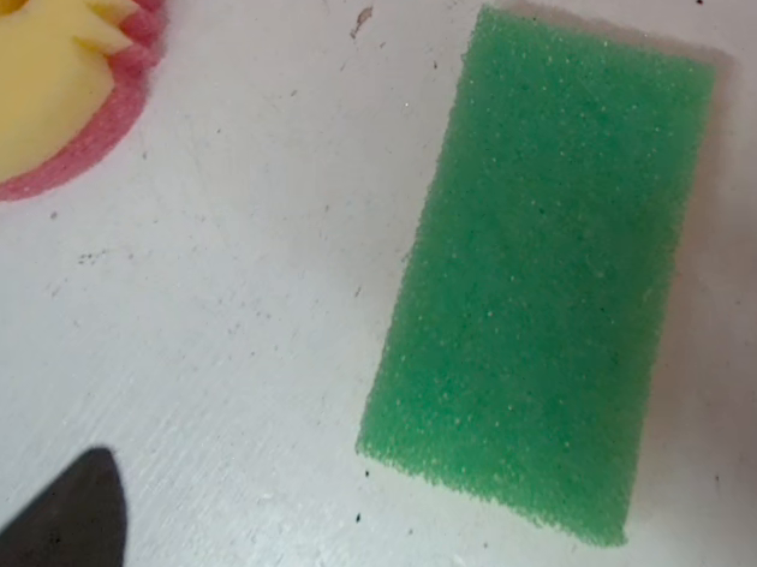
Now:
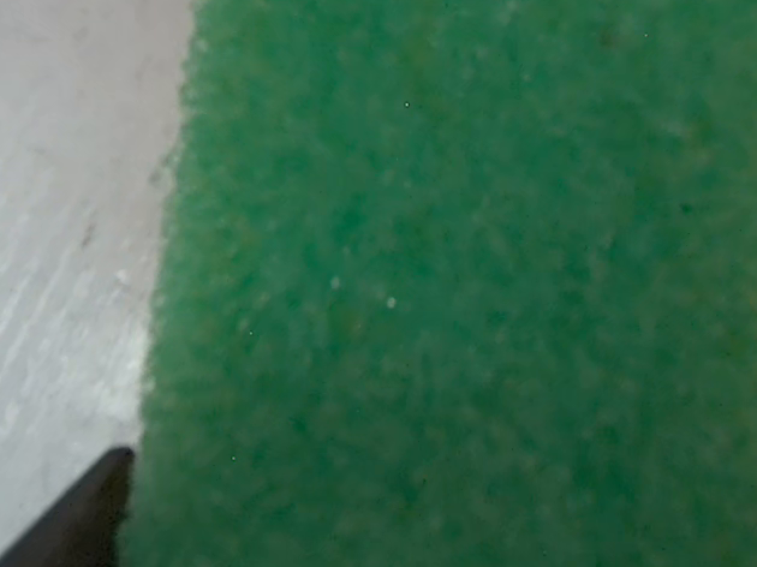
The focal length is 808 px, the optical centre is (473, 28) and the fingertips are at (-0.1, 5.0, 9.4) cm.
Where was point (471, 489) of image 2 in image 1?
[504, 408]
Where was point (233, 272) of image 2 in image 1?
[425, 303]
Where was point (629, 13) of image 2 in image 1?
[588, 228]
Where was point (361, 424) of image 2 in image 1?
[464, 374]
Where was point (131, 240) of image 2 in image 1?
[377, 291]
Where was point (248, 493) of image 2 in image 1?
[416, 394]
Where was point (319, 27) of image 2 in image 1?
[470, 214]
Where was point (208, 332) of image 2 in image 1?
[412, 326]
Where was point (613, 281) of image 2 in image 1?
[569, 333]
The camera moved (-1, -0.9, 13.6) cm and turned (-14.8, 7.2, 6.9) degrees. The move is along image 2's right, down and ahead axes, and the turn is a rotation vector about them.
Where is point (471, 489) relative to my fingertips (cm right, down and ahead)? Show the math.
Match in image 1: (504, 408)
Lens distortion: small
Without the rotation = (504, 408) rotated by (14.8, -7.2, -6.9) degrees = (433, 176)
Disparity in y = 176 - 489 = -313 px
Pixels from centre = 176 - 28 = 148 px
Depth = (focal length * move down - pixels from centre * move ahead) / disparity = (808 * (-0.9) - 148 * 13.6) / (-313) = (-727.2 - 2012.8) / (-313) = -2740 / (-313) = 8.8 cm
Right of the camera ~ 0.0 cm
Down from the camera ~ 4.7 cm
From the fingertips = (right, down, depth) - fingertips = (0.0, 4.7, 8.8) - (-0.1, 5.0, 9.4) = (0.1, -0.3, -0.6) cm
Is that point where the fingertips would close? yes
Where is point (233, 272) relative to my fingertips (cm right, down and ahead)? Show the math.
Match in image 1: (425, 303)
Lens distortion: small, but non-square pixels can throw off triangulation
Depth ~ 8.2 cm
Right of the camera ~ -2.4 cm
Down from the camera ~ 2.3 cm
From the fingertips = (right, down, depth) - fingertips = (-2.4, 2.3, 8.2) - (-0.1, 5.0, 9.4) = (-2.3, -2.7, -1.2) cm
Is that point where the fingertips would close? no
